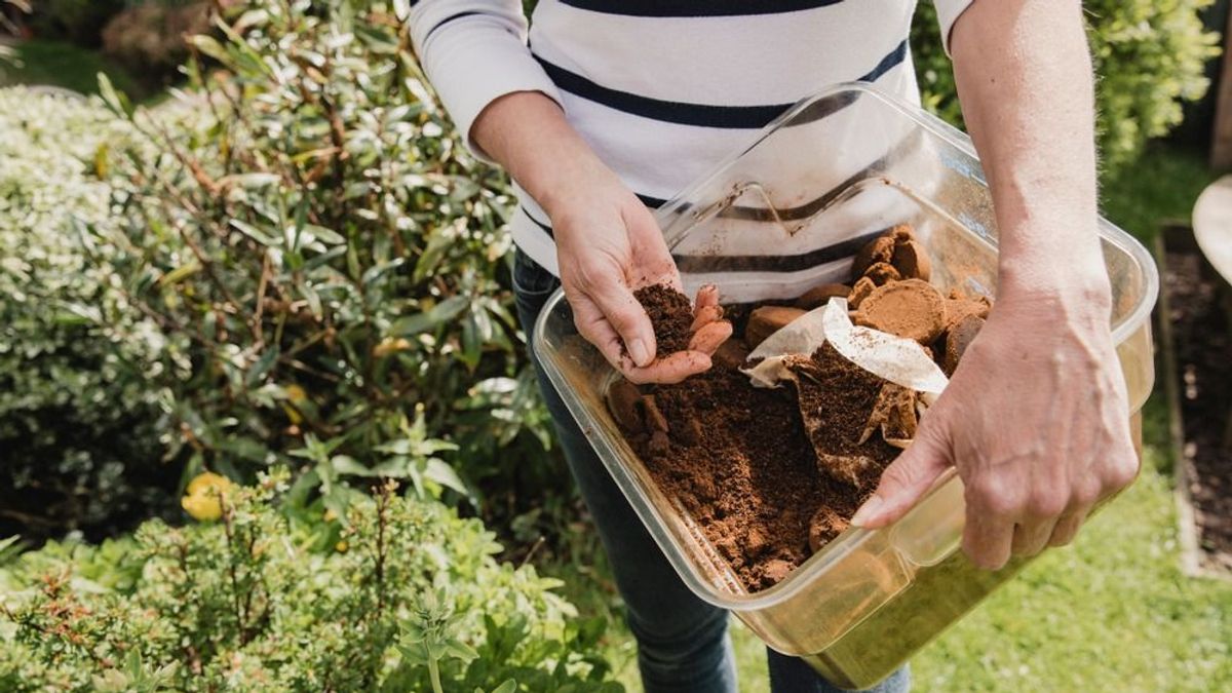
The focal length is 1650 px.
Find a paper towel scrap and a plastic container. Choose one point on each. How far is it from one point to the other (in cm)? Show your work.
Paper towel scrap: pixel (846, 344), depth ≈ 79.7 cm
Plastic container: pixel (820, 232), depth ≈ 90.3 cm
Difference across the image ≈ 6.2 cm
Depth difference = 90.3 − 79.7 = 10.6 cm
Total distance = √(difference across the image² + depth difference²) = √(6.2² + 10.6²) = 12.3 cm
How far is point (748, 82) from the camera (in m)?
0.877
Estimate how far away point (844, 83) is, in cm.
87.3
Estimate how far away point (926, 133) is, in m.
0.893
